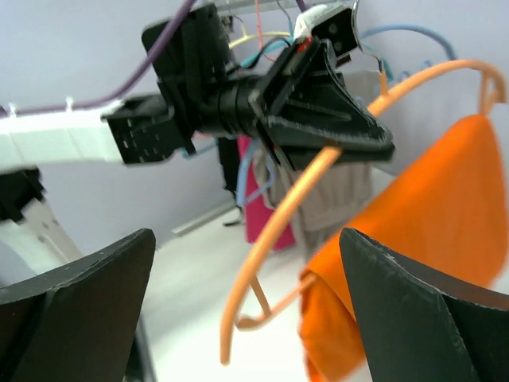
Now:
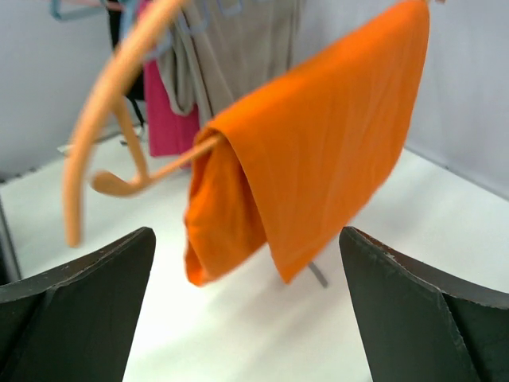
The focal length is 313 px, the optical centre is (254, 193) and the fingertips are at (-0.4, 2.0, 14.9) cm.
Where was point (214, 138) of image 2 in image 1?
[312, 276]
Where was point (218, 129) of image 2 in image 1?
[313, 271]
